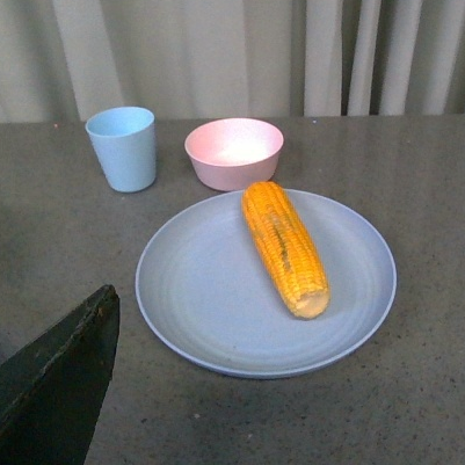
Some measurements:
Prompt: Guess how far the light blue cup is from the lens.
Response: 50.2 cm

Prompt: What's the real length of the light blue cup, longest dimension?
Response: 10.2 cm

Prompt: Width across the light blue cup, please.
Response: 6.4 cm

